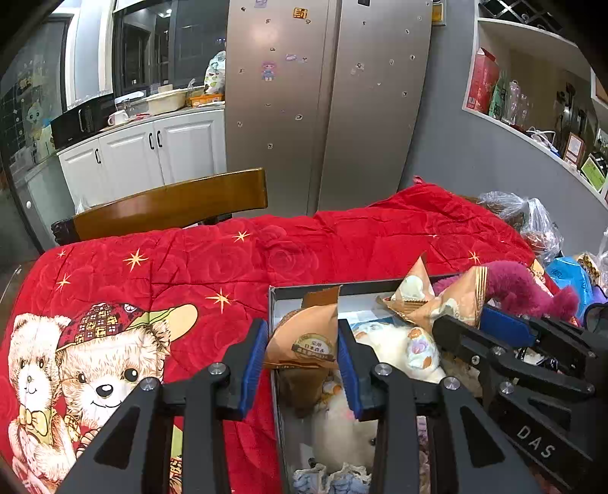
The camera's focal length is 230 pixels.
Q: I need to know which of the spot at pixel (381, 157) and the spot at pixel (474, 149) is farther from the camera.
[1] the spot at pixel (381, 157)
[2] the spot at pixel (474, 149)
A: 1
Q: camera to the spot at pixel (411, 350) distance pls
[1] 9 inches
[2] 18 inches
[3] 2 inches
[4] 4 inches
A: 4
Q: Is the spot at pixel (167, 178) further away from the camera than the spot at pixel (387, 124)?
[1] No
[2] Yes
A: 2
Q: In this picture, how far from the camera is the spot at pixel (485, 206)?
[1] 18 inches
[2] 12 inches
A: 1
Q: dist the spot at pixel (387, 124) to the spot at pixel (167, 178)?
[1] 34 inches
[2] 52 inches
[3] 79 inches
A: 2
Q: Has the spot at pixel (446, 227) got more than 20 inches of space between it and the camera?
[1] Yes
[2] No
A: 2
Q: dist the spot at pixel (446, 227) to the spot at pixel (381, 157)?
[1] 24 inches
[2] 12 inches
[3] 17 inches
[4] 34 inches
A: 4
